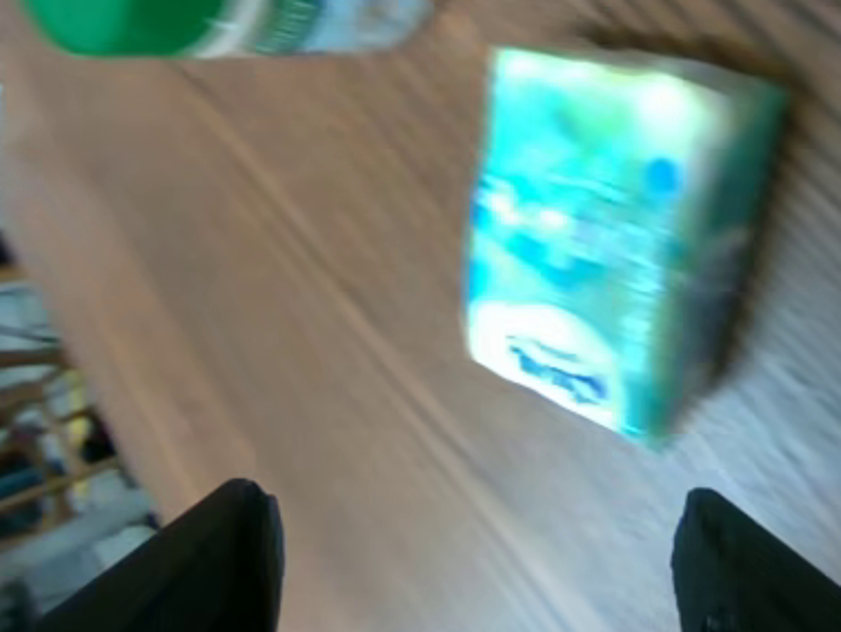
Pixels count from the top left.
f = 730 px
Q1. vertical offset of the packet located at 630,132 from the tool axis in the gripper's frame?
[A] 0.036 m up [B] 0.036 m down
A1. [A]

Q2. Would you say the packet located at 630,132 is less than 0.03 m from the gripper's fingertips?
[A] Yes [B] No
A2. [B]

